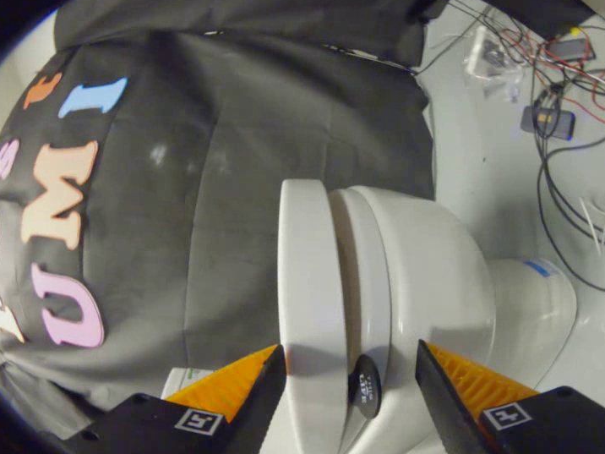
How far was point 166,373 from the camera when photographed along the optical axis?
0.618m

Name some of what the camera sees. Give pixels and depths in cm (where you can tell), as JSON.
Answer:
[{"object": "white toilet", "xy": [432, 281]}, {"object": "seat", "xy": [368, 264]}, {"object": "white floor", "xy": [474, 162], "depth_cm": 54.8}]

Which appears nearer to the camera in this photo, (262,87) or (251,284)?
(251,284)

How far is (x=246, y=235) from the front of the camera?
708 millimetres

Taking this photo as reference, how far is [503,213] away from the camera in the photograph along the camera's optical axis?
44.4 cm

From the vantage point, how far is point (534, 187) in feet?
1.191

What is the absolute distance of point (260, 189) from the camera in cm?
72.9

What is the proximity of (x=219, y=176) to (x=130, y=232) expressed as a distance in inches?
12.04

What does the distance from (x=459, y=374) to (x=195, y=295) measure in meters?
0.687

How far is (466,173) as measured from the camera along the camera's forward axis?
574 millimetres

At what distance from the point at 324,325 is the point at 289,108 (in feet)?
2.608

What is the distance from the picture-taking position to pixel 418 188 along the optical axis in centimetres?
74.8

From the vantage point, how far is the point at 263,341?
66.9 cm

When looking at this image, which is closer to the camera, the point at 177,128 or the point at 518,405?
the point at 518,405

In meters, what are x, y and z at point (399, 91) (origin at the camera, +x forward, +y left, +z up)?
(0.816, -0.309, 0.549)

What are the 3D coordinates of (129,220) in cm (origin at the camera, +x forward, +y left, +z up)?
(66.2, 48.5, 2.9)

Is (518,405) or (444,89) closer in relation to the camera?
(518,405)

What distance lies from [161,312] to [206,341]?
0.496 ft
